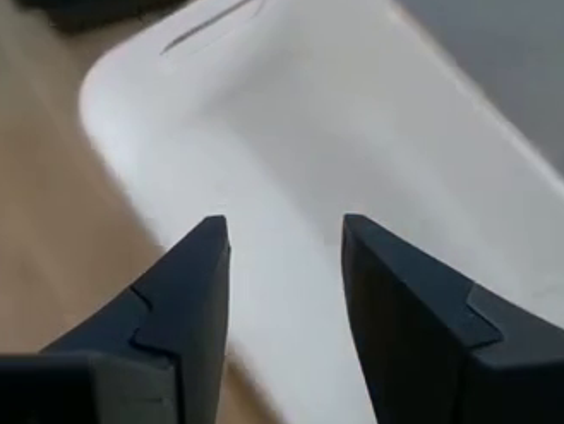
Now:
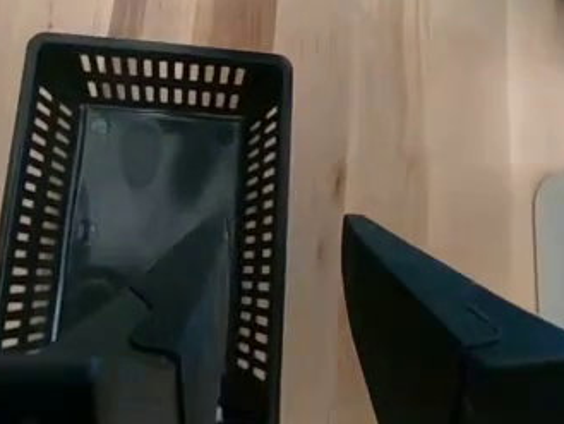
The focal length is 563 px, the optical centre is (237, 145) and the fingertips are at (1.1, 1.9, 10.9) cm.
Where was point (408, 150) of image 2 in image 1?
[12, 261]
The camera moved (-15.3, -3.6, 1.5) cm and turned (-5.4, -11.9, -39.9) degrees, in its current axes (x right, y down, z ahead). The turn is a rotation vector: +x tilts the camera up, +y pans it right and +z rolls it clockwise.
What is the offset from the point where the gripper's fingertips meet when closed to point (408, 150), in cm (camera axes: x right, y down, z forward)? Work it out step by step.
Same point in image 1: (12, 261)
Lens distortion: small
With the camera's turn undone = (12, 261) rotated by (5.4, 11.9, 39.9) degrees = (128, 83)
Disparity in x = 128 − 408 = -280 px
Pixels from centre = 128 − 237 = -109 px
Depth = (focal length × move right − pixels from centre × move ahead) ÷ disparity = (563 × (-15.3) − (-109) × 1.5) ÷ (-280) = (-8613.9 − (-163.5)) ÷ (-280) = -8450.4 ÷ (-280) = 30.2 cm
Right of the camera = (x − centre x) × depth ÷ focal length = (408 − 237) × 30.2 ÷ 563 = 9.2 cm
Down from the camera = (y − centre y) × depth ÷ focal length = (150 − 145) × 30.2 ÷ 563 = 0.3 cm
Offset = (right, down, depth) − fingertips = (9.2, 0.3, 30.2) − (1.1, 1.9, 10.9) = (8.1, -1.6, 19.3) cm
Between the fingers? no
